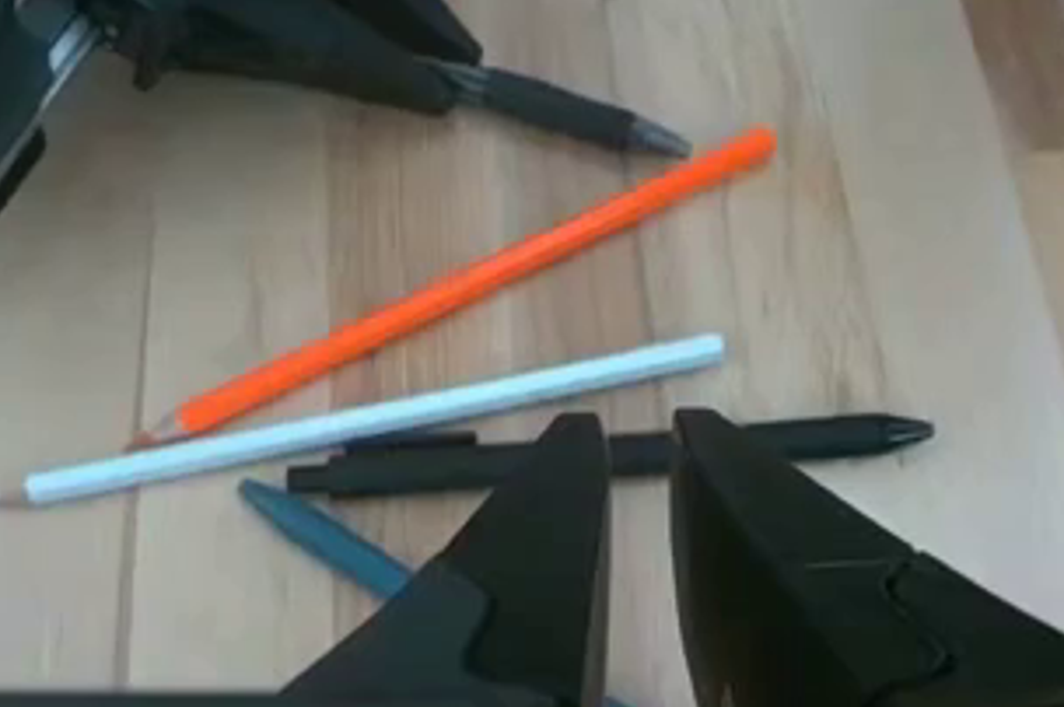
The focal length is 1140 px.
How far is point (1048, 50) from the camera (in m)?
0.310
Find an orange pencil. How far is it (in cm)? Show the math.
Position in the image: (747, 148)
Opposite edges: (156, 436), (774, 138)
Size in pixels = √((774 - 156)² + (436 - 138)²) = 686 px
Physical size ≈ 16.9 cm
Depth = focal length · physical size / size in pixels = 1140 · 16.9 / 686 = 28.1 cm
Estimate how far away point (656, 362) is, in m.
0.268
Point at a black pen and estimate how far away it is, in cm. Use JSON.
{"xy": [397, 463], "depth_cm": 25.6}
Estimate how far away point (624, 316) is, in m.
0.277
